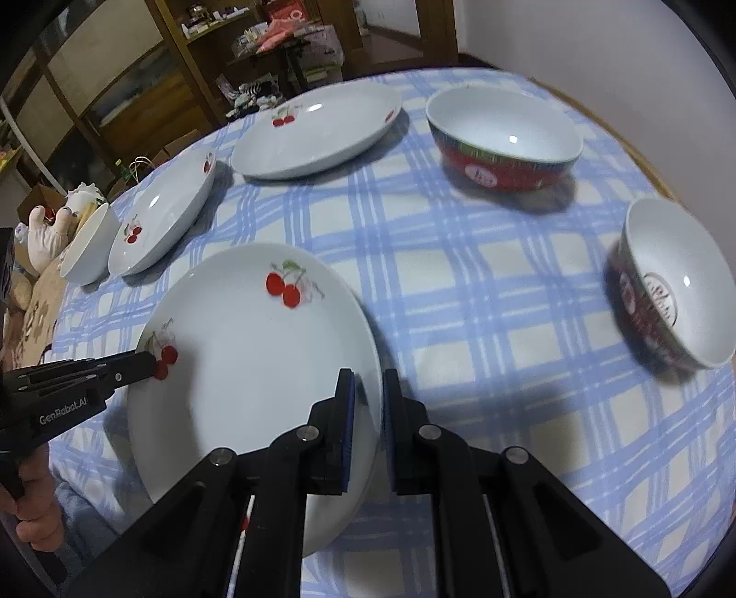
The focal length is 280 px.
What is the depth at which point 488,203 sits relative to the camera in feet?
0.552

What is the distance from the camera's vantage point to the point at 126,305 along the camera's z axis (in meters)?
0.218

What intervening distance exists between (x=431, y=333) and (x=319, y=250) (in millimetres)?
88

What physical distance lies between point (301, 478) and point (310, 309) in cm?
10.4

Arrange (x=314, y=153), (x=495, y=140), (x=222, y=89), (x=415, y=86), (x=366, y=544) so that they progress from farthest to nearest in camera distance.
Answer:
(x=222, y=89) > (x=415, y=86) > (x=314, y=153) > (x=495, y=140) > (x=366, y=544)

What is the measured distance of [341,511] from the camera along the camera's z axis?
96 millimetres

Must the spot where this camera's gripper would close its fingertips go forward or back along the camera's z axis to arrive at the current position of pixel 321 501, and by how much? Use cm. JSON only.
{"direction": "back", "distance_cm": 1.9}

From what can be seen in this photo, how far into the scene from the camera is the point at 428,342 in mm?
140

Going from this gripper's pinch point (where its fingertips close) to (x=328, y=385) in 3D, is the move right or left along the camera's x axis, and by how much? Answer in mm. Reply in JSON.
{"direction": "left", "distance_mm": 21}

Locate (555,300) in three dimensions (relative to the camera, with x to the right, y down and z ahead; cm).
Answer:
(10.6, -0.3, 13.4)

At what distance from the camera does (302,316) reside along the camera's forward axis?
0.523ft

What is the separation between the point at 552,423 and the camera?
0.346 feet

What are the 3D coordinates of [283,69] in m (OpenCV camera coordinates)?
(-0.450, -1.268, 1.086)

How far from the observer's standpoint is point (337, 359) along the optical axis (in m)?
0.140

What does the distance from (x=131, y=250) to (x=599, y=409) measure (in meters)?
0.464

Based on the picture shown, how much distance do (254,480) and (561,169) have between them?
20.6 centimetres

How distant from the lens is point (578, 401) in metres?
0.106

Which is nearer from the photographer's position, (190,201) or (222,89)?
(190,201)

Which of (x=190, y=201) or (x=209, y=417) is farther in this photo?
(x=190, y=201)

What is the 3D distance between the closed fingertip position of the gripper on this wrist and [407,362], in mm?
23

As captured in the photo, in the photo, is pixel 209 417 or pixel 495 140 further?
pixel 495 140

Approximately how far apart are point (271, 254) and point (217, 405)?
101 mm

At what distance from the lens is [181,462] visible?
137 millimetres

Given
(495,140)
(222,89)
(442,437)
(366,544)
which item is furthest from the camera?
(222,89)

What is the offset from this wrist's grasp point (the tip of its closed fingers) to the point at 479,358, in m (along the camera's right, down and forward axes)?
(0.055, -0.010, 0.002)

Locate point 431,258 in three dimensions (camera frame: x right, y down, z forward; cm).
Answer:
(3.7, -2.7, 15.8)

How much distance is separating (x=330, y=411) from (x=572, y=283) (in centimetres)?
15.0
